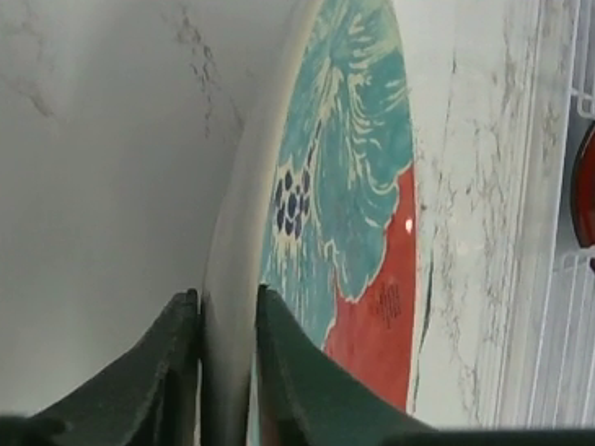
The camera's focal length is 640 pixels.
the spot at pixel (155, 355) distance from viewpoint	100 mm
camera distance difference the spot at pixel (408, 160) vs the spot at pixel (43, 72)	113 mm
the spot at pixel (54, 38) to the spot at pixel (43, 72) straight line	10 mm
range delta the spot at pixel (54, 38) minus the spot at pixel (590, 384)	-443 mm
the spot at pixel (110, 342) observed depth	184 mm
